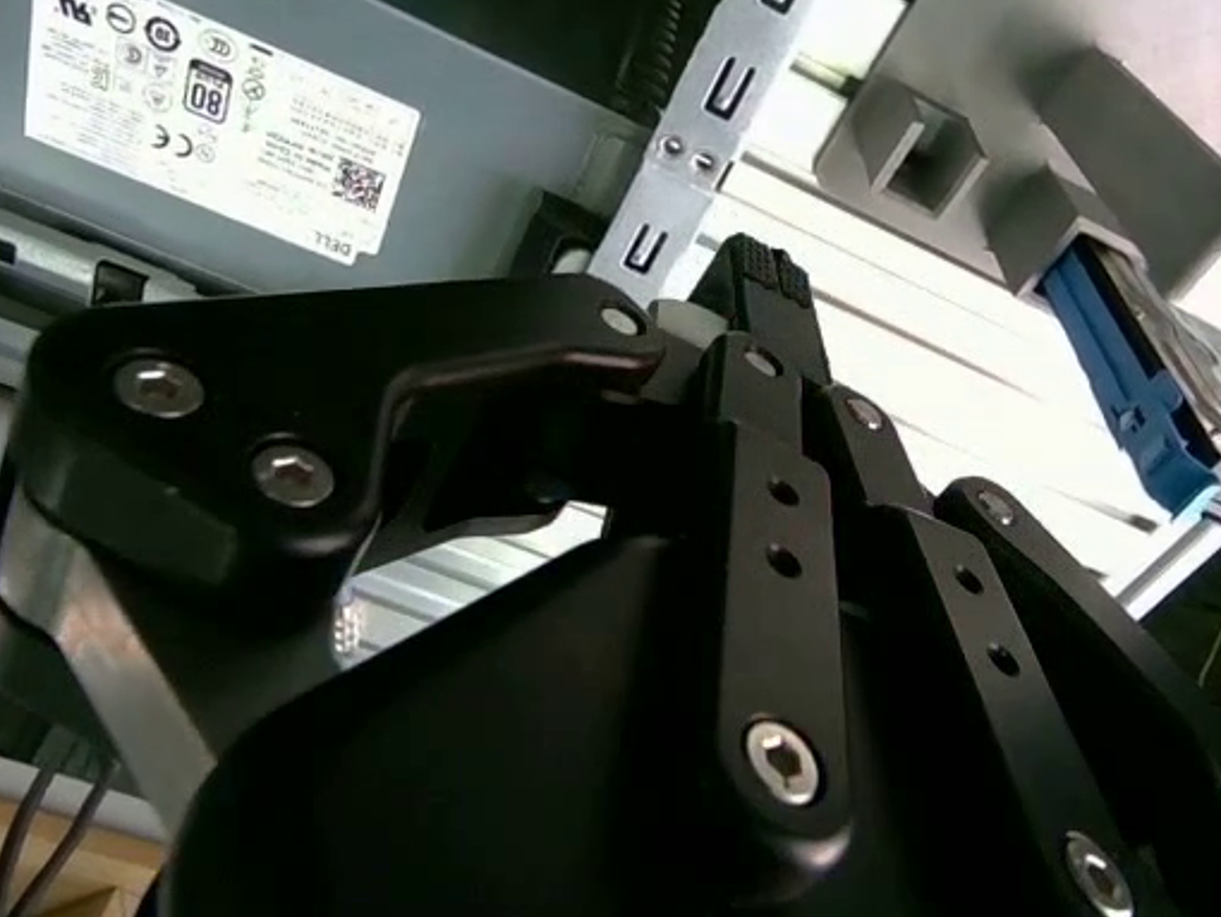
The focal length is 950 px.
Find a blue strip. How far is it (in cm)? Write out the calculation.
Location: (1140, 401)
Endpoints: (1096, 401), (1163, 368)
Apparent span = sqrt((1163 - 1096)^2 + (401 - 368)^2) = 75 px
True span ≈ 2.2 cm
Distance = focal length * true span / apparent span = 950 * 2.2 / 75 = 27.9 cm
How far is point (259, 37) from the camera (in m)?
0.189
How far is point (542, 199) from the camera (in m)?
0.202
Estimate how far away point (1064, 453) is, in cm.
44.1
